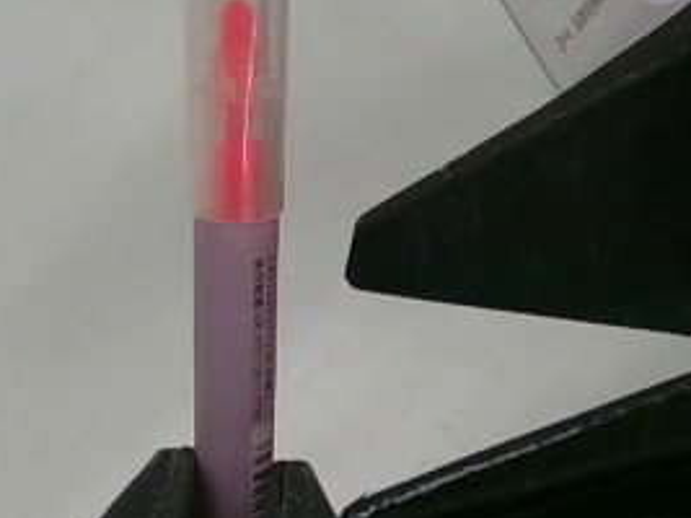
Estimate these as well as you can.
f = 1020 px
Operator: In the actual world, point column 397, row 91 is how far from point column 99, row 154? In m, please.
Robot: 0.136 m
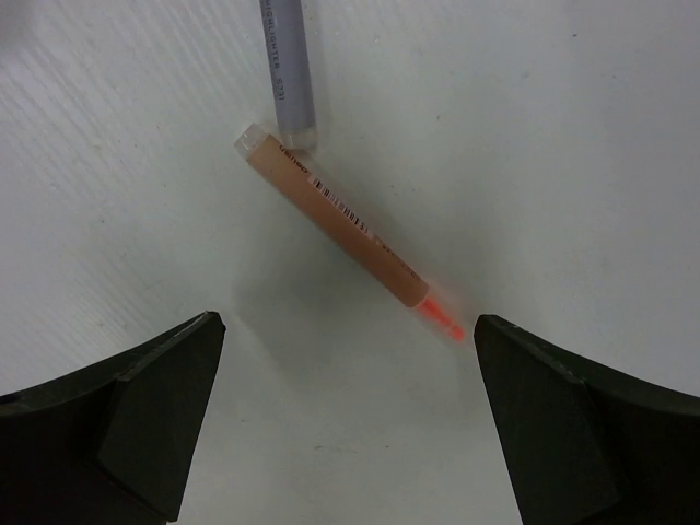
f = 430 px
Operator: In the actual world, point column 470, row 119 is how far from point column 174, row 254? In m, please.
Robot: 0.109 m
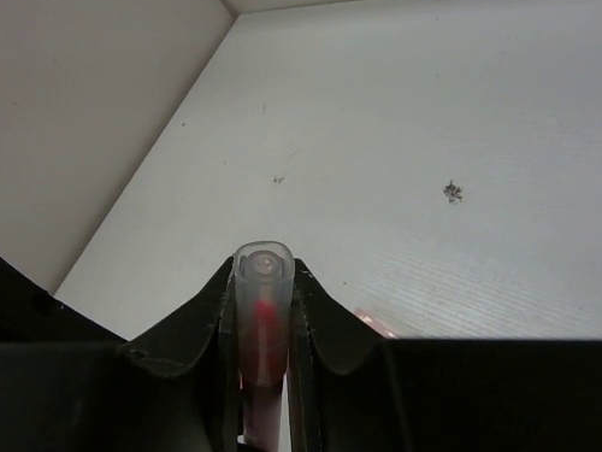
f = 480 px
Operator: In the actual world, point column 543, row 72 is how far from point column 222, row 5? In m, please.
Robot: 0.547 m
